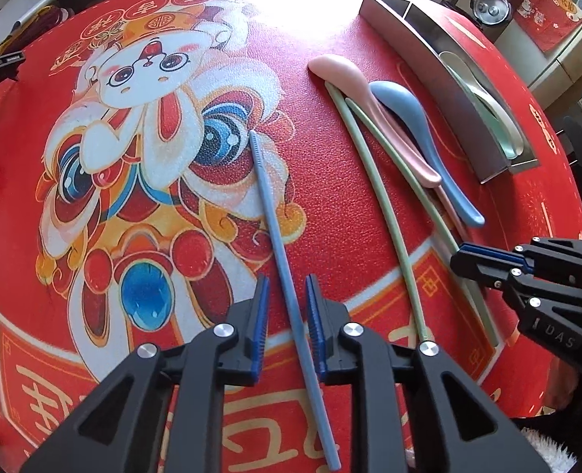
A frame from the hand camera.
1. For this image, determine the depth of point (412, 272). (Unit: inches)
5.5 in
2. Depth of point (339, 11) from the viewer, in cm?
21.9 cm
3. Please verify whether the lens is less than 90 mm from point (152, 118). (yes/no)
No
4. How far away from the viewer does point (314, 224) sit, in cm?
14.4 cm
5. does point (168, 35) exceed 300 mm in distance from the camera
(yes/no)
No
